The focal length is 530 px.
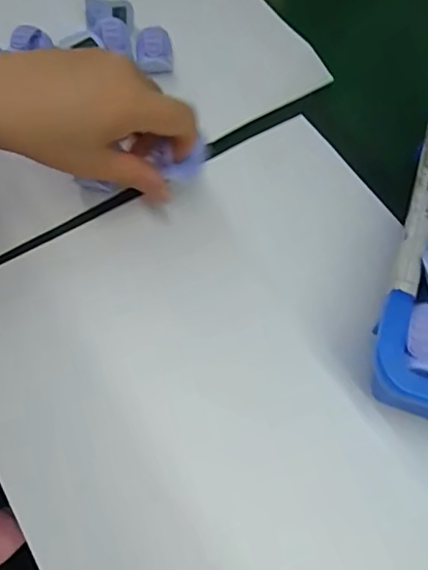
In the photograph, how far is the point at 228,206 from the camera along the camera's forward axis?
1.239ft

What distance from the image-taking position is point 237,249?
38.9cm

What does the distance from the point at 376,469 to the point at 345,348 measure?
0.10 meters

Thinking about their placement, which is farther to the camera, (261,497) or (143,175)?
(261,497)

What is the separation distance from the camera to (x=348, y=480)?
0.42 meters

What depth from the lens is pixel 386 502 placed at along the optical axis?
41.7 cm

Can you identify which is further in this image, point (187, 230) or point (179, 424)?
point (179, 424)

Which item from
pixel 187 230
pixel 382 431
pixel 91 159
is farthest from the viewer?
pixel 382 431

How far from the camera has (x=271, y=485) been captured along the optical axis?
0.44 meters

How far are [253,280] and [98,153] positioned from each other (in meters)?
0.16

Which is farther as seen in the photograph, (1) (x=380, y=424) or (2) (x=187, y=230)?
(1) (x=380, y=424)

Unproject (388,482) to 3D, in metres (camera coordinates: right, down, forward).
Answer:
(0.135, 0.153, 0.418)

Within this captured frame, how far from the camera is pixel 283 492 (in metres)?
0.44

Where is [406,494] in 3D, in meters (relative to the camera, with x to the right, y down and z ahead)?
(0.146, 0.160, 0.412)

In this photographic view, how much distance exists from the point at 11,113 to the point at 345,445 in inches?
13.42

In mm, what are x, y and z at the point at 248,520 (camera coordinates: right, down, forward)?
(27, 192, 434)

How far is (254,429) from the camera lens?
0.44 meters

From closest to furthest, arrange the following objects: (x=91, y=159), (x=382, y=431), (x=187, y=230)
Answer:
(x=91, y=159), (x=187, y=230), (x=382, y=431)

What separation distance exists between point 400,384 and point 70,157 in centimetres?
21.9

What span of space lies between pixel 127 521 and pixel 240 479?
10.0cm

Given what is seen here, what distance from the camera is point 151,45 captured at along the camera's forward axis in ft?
1.31

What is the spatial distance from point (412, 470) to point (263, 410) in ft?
0.39

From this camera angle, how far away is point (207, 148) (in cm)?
39.2
